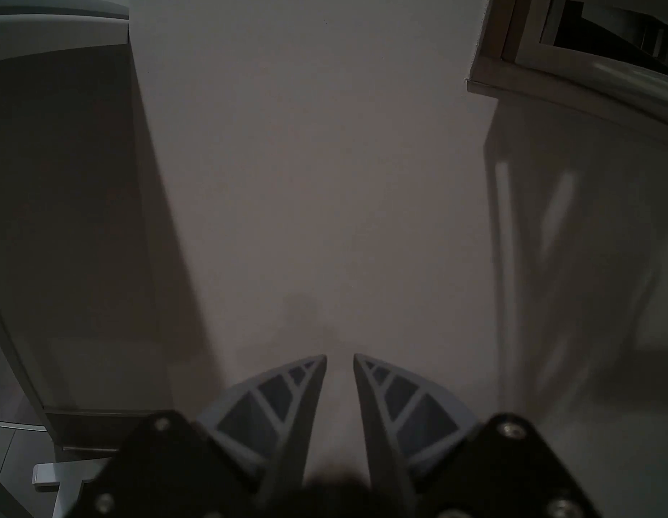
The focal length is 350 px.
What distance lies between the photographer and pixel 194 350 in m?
0.409

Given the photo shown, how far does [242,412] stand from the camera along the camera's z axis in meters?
0.092

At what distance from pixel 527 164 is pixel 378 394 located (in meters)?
0.354

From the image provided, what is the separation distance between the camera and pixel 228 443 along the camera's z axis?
75 mm

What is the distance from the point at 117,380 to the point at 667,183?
1.097m

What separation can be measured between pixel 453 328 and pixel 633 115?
339 millimetres

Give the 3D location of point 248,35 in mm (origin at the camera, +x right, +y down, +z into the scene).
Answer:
(-65, -171, 252)

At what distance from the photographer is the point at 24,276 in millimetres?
568

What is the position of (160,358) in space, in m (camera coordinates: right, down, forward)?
(-0.378, 0.216, 0.733)

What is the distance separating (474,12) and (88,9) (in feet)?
0.945

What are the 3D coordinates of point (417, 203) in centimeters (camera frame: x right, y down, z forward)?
(8.7, -5.7, 36.0)

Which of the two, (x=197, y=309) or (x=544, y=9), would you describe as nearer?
(x=544, y=9)

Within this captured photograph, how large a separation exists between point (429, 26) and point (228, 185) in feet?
0.720

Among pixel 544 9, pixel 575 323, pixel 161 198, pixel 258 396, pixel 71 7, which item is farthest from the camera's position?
pixel 575 323

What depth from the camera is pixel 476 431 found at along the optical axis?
3.05 inches

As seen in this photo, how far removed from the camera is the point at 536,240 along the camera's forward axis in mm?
417

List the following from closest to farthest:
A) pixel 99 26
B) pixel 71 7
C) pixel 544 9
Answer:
pixel 71 7 < pixel 99 26 < pixel 544 9

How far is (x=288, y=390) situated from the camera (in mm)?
103

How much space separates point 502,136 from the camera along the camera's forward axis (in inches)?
13.26

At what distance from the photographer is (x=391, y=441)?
0.078 m

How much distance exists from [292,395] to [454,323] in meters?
0.413

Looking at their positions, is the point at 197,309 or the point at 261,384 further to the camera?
the point at 197,309
